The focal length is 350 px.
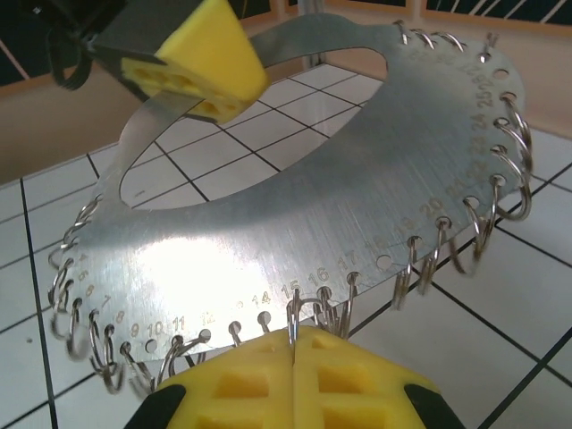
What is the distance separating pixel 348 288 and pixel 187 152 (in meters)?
0.48

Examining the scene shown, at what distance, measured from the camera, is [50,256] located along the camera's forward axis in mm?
358

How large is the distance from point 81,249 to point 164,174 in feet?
1.24

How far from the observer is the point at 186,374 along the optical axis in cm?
6.8

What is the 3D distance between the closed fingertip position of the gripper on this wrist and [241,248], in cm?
3.5

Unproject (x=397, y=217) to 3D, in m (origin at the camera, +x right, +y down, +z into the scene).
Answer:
(0.032, 0.000, 0.100)

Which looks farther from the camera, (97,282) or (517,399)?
(517,399)

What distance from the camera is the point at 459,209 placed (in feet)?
0.31

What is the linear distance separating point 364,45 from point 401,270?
9.8 cm

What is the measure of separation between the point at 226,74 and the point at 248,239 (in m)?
0.07

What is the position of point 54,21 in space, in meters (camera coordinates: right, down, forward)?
(-0.100, -0.085, 0.151)

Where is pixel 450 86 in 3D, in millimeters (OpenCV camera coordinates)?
(54, -44, 116)

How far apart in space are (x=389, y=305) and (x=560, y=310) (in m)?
0.13

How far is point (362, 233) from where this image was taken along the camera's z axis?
0.332ft

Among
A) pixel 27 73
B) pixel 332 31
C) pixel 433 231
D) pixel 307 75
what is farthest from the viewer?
pixel 307 75

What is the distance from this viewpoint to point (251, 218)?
0.12 meters

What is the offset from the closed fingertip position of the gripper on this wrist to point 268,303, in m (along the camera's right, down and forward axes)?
(-0.007, -0.010, 0.007)

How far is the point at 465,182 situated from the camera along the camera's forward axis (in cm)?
9.9

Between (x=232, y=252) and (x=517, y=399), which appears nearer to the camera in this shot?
(x=232, y=252)

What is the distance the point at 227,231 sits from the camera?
116 millimetres

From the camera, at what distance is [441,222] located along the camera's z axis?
9.5 cm

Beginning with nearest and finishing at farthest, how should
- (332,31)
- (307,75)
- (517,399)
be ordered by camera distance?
1. (332,31)
2. (517,399)
3. (307,75)

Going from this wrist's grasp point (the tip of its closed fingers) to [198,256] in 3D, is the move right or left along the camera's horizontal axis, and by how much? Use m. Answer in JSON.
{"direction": "left", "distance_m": 0.030}

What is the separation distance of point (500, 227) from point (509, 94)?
0.903 ft

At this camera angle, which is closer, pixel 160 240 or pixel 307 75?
pixel 160 240

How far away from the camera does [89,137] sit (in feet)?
2.09

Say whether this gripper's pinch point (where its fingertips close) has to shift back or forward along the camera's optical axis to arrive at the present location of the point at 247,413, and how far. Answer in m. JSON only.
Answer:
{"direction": "back", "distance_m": 0.036}
